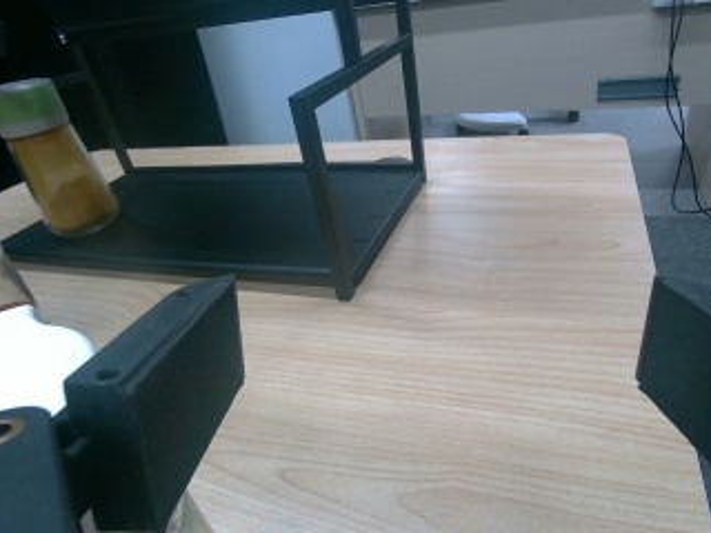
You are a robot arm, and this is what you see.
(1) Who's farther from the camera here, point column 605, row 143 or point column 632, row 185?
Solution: Point column 605, row 143
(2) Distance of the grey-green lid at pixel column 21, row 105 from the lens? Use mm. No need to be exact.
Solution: ~469 mm
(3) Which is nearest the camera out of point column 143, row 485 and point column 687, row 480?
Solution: Point column 143, row 485
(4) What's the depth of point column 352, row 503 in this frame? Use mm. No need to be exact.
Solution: ~239 mm
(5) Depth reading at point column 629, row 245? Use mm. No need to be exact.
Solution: ~375 mm
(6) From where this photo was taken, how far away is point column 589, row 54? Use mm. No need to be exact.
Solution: ~1278 mm
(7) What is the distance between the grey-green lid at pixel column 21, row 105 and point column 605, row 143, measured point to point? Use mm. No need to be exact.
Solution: ~618 mm
